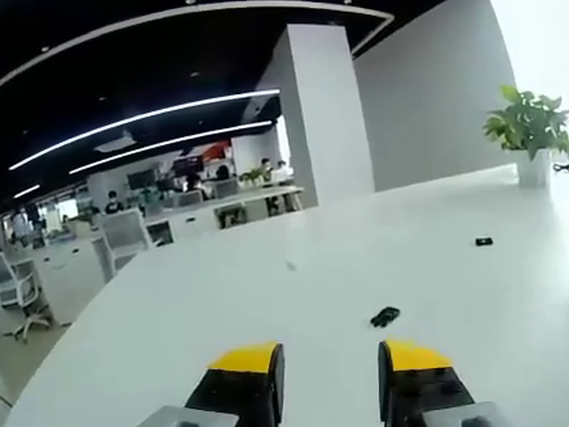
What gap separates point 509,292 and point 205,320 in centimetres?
36.3

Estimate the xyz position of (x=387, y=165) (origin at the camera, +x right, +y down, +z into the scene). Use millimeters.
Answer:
(1538, -726, 3931)

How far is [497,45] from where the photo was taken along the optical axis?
1792mm

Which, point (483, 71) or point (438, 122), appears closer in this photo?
point (483, 71)

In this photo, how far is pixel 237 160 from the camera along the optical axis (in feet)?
17.028

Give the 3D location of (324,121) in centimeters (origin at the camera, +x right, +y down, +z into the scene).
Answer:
(37.7, -90.6, 259.3)

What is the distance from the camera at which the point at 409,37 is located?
2.828 m

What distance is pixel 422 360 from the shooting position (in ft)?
0.255

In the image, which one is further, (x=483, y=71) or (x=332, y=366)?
(x=483, y=71)

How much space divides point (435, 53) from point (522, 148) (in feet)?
8.897

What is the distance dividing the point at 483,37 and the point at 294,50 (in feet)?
6.726

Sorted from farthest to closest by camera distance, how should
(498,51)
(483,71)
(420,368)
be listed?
1. (483,71)
2. (498,51)
3. (420,368)

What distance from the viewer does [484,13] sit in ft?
5.763

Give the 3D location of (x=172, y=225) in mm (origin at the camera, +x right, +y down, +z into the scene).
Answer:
(-999, 109, 2322)

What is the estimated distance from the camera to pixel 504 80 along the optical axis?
1888 millimetres

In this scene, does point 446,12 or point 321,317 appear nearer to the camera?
point 321,317

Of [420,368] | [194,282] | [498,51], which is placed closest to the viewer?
[420,368]

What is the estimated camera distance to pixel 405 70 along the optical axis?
3101mm

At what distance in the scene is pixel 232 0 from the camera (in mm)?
2243

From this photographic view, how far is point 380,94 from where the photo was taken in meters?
3.676

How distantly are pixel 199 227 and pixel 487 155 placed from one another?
302.4 cm

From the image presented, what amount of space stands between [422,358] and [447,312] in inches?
7.65

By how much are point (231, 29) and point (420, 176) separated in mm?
3085
